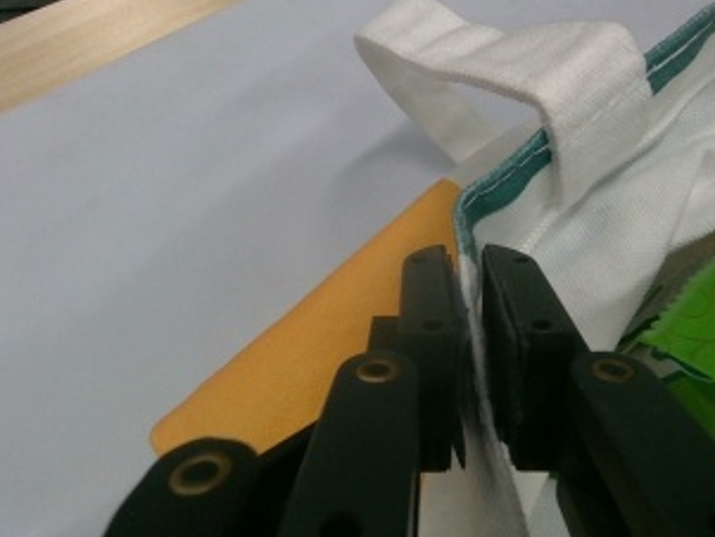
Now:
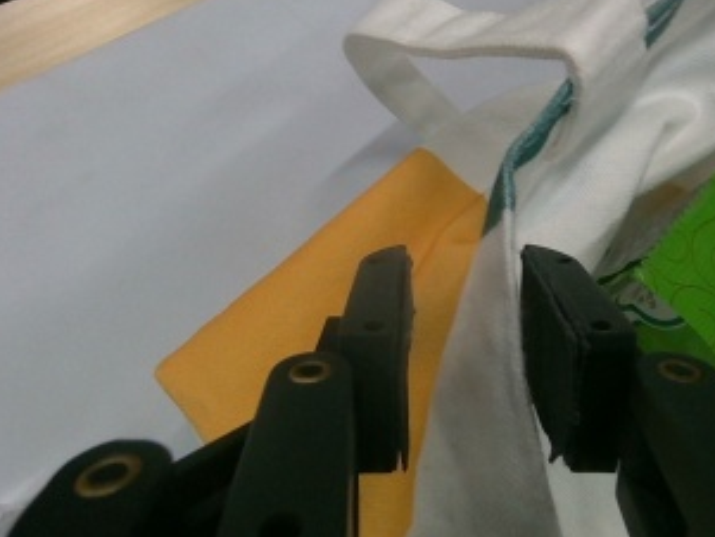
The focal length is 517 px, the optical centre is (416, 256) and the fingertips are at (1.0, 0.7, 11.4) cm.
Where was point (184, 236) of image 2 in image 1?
[194, 269]
